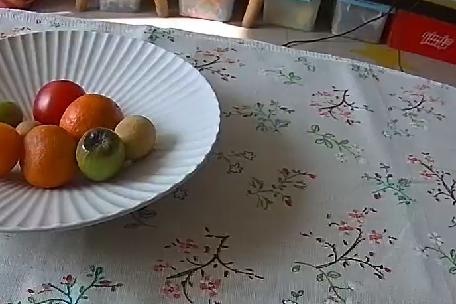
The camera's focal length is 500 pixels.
If this photo were flipped upside down, would the red tomato seen at (56, 96) appear above the green fruit seen at (100, 151)?
[A] no
[B] yes
-> [A] no
Which side edge of the image, left or right, would the floral cloth seen at (405, 207) reach if pushed sideways along the longest route out?
[A] left
[B] right
-> [A] left
Relative to the green fruit seen at (100, 151), is the camera's pointing error a rightward one?
[A] no
[B] yes
-> [B] yes
